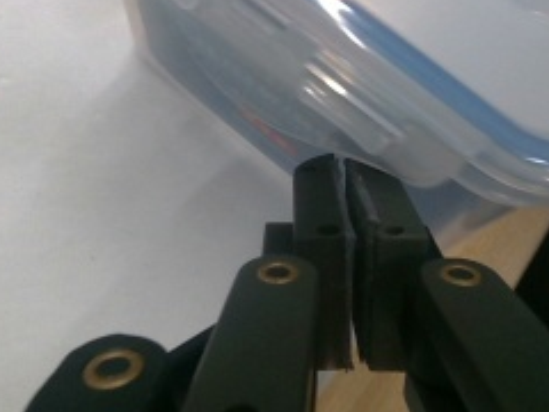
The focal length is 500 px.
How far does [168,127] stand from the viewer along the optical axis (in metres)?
0.144

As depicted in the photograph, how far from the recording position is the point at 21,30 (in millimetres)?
152

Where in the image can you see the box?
[460, 40]

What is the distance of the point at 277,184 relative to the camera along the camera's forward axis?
14.1 cm

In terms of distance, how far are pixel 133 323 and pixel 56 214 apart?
0.036 metres

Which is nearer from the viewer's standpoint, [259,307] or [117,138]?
[259,307]

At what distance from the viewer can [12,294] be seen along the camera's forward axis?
0.123 metres

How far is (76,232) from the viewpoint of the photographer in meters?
0.130

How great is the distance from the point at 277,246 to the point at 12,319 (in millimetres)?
72

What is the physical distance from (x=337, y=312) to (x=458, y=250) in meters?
0.068

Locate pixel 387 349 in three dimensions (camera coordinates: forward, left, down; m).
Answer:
(0.085, -0.020, 0.025)

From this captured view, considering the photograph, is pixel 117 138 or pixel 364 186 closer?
pixel 364 186

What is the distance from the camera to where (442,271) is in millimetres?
76

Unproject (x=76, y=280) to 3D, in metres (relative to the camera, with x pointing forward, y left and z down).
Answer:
(0.125, 0.048, 0.018)

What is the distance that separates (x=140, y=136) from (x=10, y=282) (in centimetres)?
5.0

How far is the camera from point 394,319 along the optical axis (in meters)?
0.084

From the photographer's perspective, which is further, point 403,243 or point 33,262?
point 33,262

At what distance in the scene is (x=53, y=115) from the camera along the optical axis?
0.467ft
